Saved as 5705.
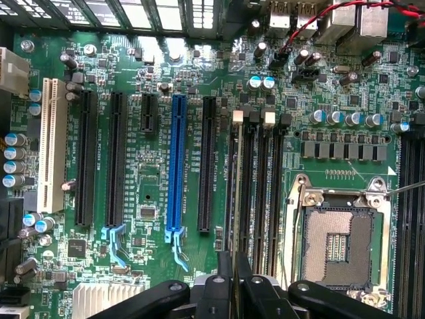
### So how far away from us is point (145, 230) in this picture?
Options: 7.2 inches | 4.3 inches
7.2 inches

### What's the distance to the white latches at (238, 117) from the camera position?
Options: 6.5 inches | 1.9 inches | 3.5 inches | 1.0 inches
6.5 inches

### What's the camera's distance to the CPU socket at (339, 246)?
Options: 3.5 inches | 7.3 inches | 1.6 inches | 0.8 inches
7.3 inches

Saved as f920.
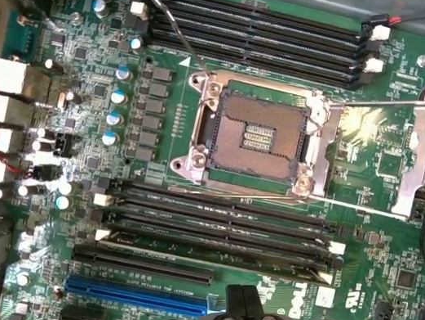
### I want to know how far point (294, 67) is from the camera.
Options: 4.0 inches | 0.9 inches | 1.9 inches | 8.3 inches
8.3 inches

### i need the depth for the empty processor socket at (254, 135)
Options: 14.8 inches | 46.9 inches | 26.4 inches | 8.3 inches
8.3 inches

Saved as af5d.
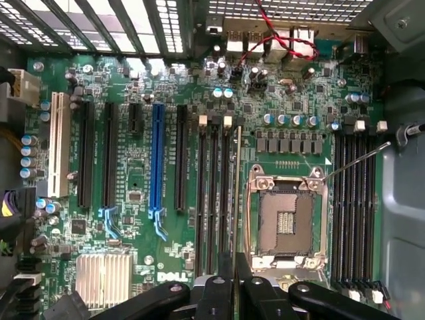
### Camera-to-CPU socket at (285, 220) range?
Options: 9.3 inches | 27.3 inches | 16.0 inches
9.3 inches

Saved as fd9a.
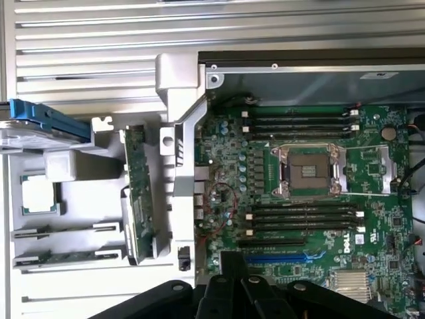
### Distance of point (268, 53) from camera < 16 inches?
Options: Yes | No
Yes

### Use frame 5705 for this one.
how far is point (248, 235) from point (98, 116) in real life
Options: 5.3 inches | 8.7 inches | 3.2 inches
5.3 inches

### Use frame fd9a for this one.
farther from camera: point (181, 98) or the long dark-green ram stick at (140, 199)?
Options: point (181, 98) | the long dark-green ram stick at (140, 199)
the long dark-green ram stick at (140, 199)

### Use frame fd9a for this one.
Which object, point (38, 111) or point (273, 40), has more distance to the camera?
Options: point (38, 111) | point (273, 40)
point (273, 40)

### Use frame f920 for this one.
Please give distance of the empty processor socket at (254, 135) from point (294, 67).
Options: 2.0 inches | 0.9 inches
2.0 inches

